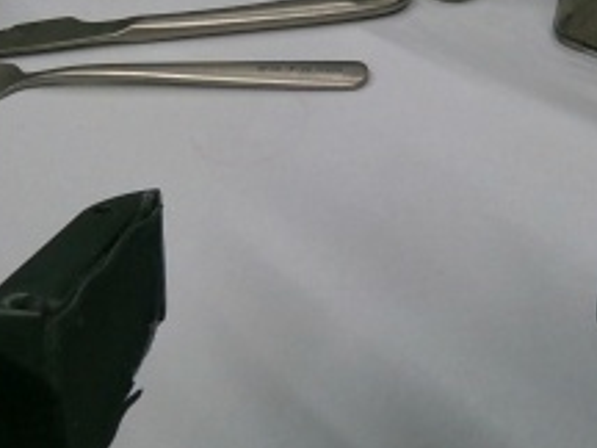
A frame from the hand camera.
Prompt: Distance of the fork at pixel (81, 73) from the lens? Tell me briefly.
Response: About 221 mm from the camera.

Prompt: does the camera sit more than 100 mm from pixel (385, 145)
(Y/N)
Response: Y

Prompt: Distance to pixel (344, 178) exceeds distance to pixel (424, 294) by how much? Answer in a sentence.
Response: Pixel (344, 178) is farther by 27 mm.

